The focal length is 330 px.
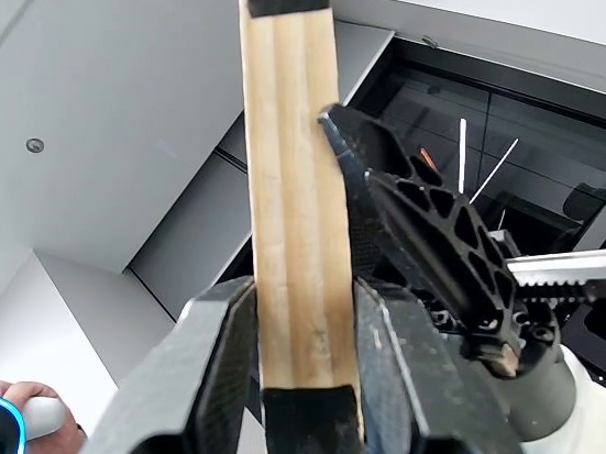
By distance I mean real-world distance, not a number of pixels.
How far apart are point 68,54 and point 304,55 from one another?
1.767 meters

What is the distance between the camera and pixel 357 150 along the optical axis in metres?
0.110

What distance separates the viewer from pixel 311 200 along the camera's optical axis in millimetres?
98

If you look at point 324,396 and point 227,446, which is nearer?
point 227,446

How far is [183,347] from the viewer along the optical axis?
0.203ft

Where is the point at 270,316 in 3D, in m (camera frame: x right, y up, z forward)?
(-0.010, -0.026, 0.094)

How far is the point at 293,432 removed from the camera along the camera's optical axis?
0.090 metres

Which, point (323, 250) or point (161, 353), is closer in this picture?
point (161, 353)

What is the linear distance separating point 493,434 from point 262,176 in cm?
8.1

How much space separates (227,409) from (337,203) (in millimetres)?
61

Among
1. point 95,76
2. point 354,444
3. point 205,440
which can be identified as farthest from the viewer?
point 95,76

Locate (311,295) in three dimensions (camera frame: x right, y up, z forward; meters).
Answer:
(0.003, -0.020, 0.094)

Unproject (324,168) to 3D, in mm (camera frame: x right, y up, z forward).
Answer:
(6, 17, 100)

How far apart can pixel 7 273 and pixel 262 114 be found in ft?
6.756

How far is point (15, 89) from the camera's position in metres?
1.369

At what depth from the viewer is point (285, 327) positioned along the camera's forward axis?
0.093 metres

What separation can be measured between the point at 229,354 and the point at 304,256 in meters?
0.038

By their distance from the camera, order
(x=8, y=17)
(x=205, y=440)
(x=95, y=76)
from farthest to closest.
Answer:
(x=95, y=76), (x=8, y=17), (x=205, y=440)

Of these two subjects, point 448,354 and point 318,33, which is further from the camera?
point 318,33

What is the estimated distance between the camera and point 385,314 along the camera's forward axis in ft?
0.226

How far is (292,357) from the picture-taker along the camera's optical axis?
92 mm

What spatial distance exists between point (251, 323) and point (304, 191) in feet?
0.133

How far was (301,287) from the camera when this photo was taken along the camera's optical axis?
0.310 feet
